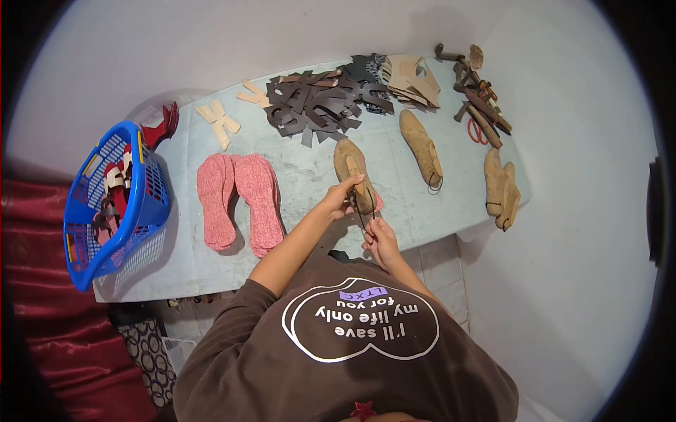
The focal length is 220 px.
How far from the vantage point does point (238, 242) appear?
559 mm

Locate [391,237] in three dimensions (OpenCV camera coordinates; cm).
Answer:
(12.5, 5.4, 44.4)

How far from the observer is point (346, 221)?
0.578 m

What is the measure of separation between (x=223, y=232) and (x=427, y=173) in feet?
1.886

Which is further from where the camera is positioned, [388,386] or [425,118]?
[425,118]

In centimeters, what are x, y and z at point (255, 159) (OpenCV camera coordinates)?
(-19.8, -13.6, 52.8)

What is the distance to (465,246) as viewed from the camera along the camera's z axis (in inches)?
48.40

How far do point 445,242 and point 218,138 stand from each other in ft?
4.537

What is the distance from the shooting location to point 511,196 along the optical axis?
0.542 m

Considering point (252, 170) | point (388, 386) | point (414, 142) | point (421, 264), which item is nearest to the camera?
point (388, 386)

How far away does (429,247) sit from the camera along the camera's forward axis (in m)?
1.312

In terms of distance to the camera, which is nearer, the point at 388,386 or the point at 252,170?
the point at 388,386

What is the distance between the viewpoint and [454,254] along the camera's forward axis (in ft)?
4.268

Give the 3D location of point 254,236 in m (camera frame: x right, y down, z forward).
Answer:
(-0.190, 0.060, 0.508)

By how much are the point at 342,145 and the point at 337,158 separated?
1.68 inches

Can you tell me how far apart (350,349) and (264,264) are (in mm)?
248

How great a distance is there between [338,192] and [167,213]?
0.554m

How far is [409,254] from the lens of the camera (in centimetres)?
130.0

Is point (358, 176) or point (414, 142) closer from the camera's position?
point (358, 176)

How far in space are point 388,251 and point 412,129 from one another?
1.236 ft

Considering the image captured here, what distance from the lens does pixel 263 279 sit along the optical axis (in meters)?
0.353

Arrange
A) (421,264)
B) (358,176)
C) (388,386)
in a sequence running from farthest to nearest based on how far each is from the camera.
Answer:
(421,264)
(358,176)
(388,386)

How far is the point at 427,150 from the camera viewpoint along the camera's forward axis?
546 mm
